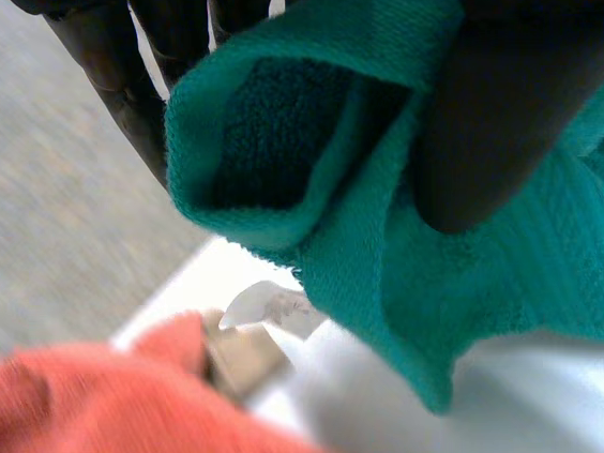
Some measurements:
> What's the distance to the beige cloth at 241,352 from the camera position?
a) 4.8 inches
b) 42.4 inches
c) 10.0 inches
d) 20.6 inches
c)
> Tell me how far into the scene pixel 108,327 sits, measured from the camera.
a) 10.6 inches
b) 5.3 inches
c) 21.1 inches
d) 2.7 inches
c)
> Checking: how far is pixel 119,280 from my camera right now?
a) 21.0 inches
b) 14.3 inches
a)
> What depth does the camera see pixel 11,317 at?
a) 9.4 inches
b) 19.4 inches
b)
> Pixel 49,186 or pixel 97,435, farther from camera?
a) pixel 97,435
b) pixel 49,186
b)
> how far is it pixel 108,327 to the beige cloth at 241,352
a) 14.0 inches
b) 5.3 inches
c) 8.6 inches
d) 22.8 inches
a)
